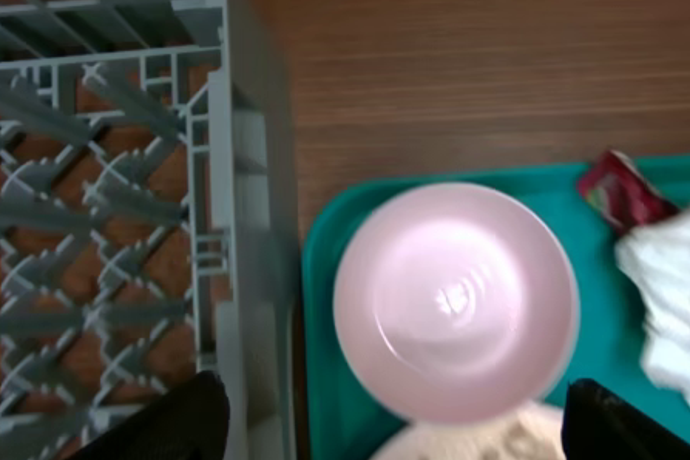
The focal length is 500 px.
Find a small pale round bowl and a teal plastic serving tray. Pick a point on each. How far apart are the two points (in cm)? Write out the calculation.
Small pale round bowl: at (456, 290), depth ≈ 26.8 cm
Teal plastic serving tray: at (354, 423), depth ≈ 28.4 cm
Gap across the image ≈ 9.6 cm
Depth gap = 28.4 - 26.8 = 1.6 cm
Straight-line distance = sqrt(gap across the image^2 + depth gap^2) = sqrt(9.6^2 + 1.6^2) = 9.7 cm
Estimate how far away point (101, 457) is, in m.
0.062
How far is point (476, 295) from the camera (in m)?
0.267
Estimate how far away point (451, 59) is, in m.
0.317
